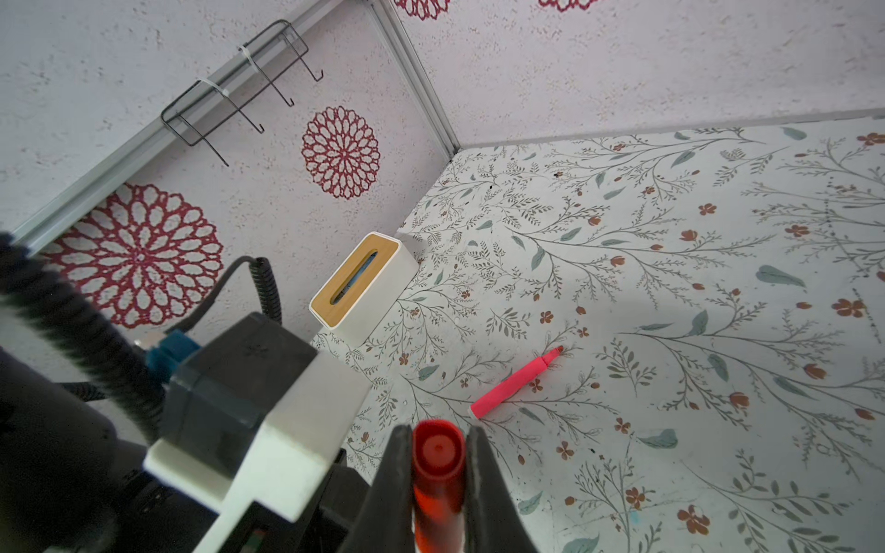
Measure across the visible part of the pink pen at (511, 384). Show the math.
True span ≈ 11.9 cm
Edges: (473, 414), (562, 347)
Apparent span = sqrt((562 - 473)^2 + (414 - 347)^2) = 111 px
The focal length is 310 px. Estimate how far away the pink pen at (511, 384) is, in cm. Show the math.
Distance from the camera = focal length * true span / apparent span = 310 * 11.9 / 111 = 33.2 cm
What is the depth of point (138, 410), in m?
0.086
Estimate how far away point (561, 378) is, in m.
0.324
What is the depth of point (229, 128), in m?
0.509
